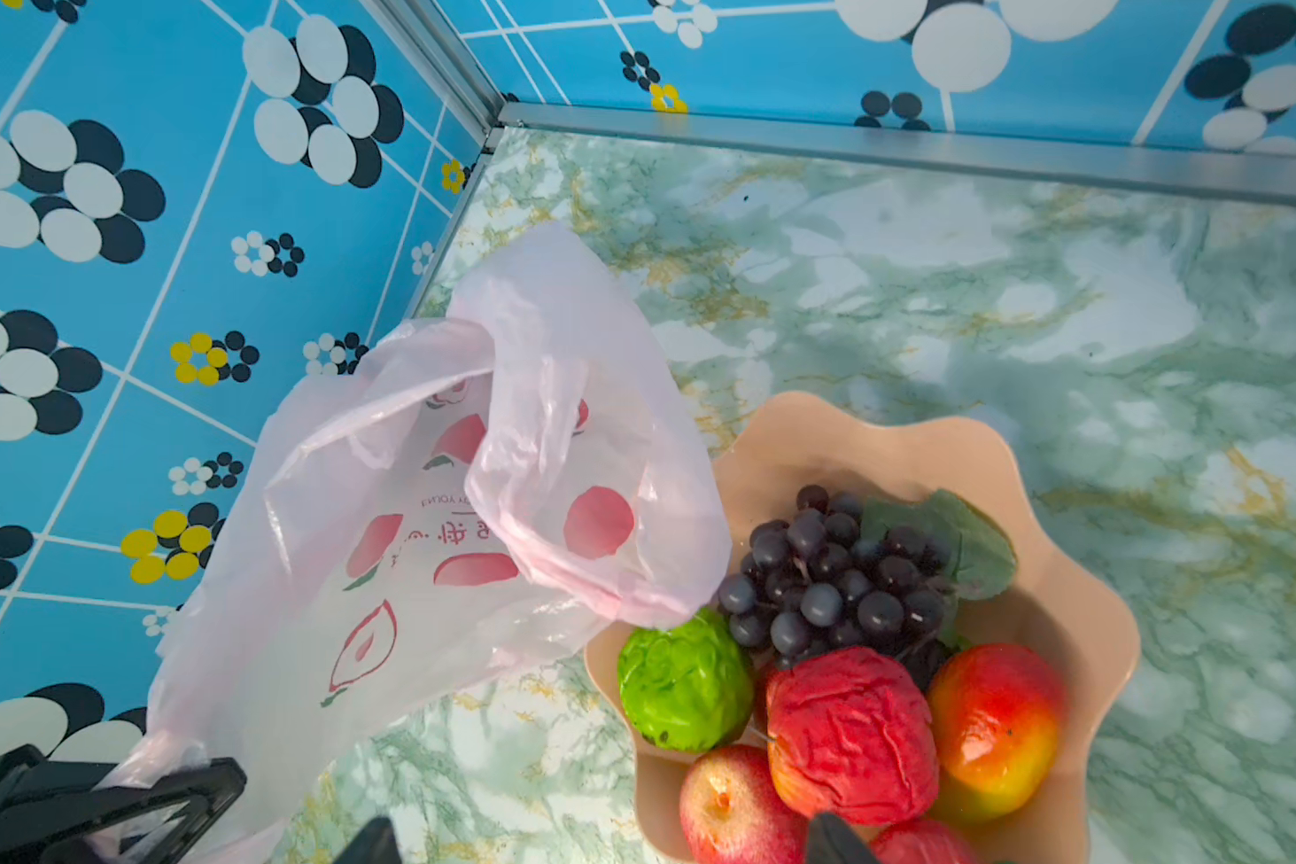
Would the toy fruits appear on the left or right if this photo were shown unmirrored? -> right
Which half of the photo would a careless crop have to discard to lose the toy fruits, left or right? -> right
